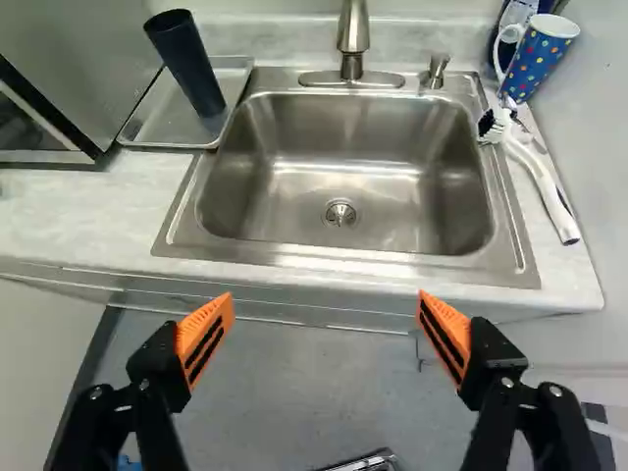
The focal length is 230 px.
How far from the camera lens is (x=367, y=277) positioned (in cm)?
36.9

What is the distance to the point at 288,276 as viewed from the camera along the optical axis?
374mm

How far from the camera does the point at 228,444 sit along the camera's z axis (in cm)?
96.7

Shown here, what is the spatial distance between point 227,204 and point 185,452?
3.606ft

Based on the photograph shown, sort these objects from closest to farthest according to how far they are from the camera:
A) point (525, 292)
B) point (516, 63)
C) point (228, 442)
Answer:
point (525, 292) < point (516, 63) < point (228, 442)

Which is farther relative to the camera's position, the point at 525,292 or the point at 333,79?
the point at 333,79

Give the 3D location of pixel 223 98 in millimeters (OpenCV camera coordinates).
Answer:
(-231, -338, 539)

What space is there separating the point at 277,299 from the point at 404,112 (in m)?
0.539

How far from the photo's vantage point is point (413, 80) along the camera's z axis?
56.9cm

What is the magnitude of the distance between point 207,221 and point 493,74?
739 mm

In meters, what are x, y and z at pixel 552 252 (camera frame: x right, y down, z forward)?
(0.370, 0.012, 0.372)

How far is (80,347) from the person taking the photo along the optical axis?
1.074 metres

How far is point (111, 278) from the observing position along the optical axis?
427 millimetres

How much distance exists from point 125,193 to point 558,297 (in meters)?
0.773

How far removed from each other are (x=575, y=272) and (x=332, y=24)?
2.299ft

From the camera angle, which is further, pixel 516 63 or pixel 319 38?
pixel 319 38

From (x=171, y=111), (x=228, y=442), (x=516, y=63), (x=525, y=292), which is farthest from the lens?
(x=228, y=442)

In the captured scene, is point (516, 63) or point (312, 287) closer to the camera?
point (312, 287)

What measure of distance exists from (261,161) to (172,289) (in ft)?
1.402

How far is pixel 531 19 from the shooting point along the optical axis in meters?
0.412

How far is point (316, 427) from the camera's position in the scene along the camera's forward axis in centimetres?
98.9

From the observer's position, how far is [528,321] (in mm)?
464

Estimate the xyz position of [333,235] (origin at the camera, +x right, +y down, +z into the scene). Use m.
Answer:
(0.027, -0.024, 0.643)
